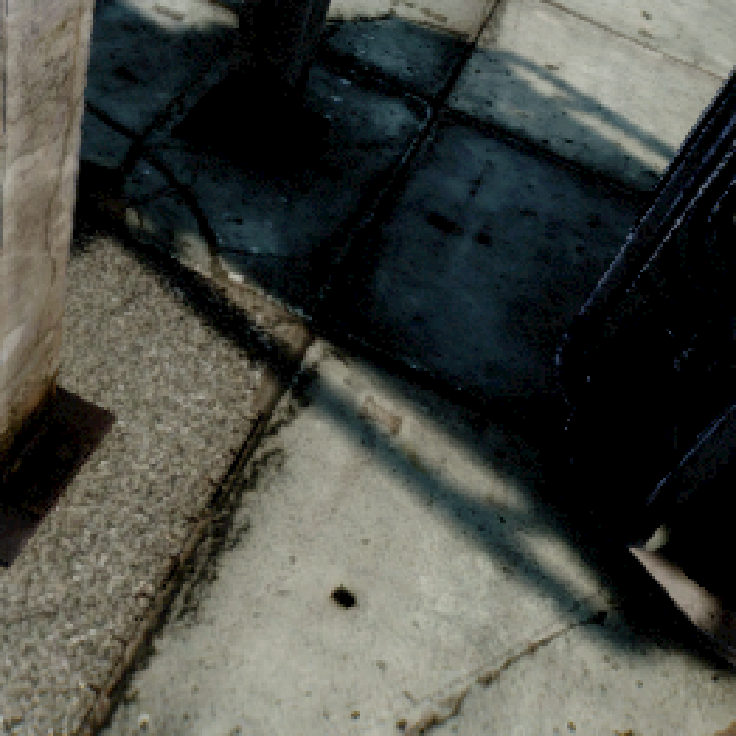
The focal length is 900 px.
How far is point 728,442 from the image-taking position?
2.52m

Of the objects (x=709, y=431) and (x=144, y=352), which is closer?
(x=709, y=431)

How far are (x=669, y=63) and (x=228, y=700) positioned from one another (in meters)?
5.31

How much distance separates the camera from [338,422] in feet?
11.3

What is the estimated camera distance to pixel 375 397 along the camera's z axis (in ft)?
11.7

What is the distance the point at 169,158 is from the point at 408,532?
2039 mm

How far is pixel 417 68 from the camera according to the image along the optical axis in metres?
5.19

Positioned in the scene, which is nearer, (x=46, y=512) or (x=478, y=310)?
(x=46, y=512)

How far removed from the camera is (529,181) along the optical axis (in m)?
4.80

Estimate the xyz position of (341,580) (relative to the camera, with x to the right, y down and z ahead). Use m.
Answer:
(-0.10, 0.67, 3.06)

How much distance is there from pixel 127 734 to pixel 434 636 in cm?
99

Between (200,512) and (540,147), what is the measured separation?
3056mm

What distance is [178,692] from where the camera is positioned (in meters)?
2.70

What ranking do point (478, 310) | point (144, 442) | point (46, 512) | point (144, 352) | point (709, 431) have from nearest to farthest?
point (709, 431), point (46, 512), point (144, 442), point (144, 352), point (478, 310)

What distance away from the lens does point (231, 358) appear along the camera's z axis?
347 centimetres

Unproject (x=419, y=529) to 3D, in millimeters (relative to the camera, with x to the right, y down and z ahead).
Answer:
(174, 545, 3272)

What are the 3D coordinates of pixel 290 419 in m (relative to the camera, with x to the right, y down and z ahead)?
(-0.29, 0.17, 3.39)

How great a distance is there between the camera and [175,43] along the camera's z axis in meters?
4.64

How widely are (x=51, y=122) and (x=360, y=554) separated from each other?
5.97ft

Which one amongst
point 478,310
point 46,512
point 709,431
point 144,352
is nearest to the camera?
point 709,431

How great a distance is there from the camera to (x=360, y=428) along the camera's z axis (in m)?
3.46

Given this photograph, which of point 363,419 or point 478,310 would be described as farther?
point 478,310

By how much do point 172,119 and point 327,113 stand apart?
2.79 ft
